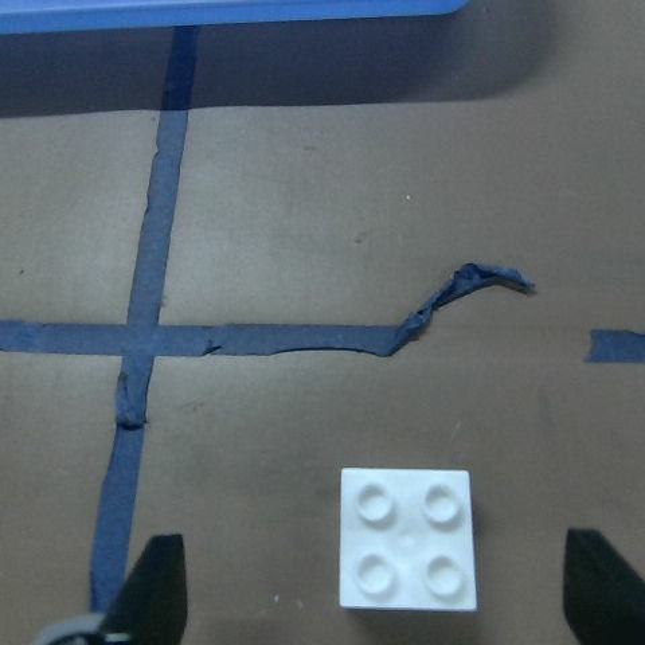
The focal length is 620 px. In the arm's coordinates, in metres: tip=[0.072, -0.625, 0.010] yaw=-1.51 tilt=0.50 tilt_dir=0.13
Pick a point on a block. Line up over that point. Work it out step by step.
Block: pixel (409, 538)
Where the gripper would land: (372, 551)
Gap right in the image ≈ 0.009 m
Gap up in the image ≈ 0.002 m
Image right, in the arm's axes = (cos(yaw), sin(yaw)) = (cos(-1.51), sin(-1.51)) = (0.061, -0.998)
Image up, in the arm's axes = (-sin(yaw), cos(yaw)) = (0.998, 0.061)
Move = gap right × image right + gap up × image up = 0.009 × (0.061, -0.998) + 0.002 × (0.998, 0.061) = (0.003, -0.009) m
New position = tip + move = (0.072, -0.625) + (0.003, -0.009) = (0.075, -0.634) m
Distance to move = √(0.003² + (-0.009)²) = 0.009 m
Lined up before the move (within 0.02 m)? 0.009 < 0.02, so yes
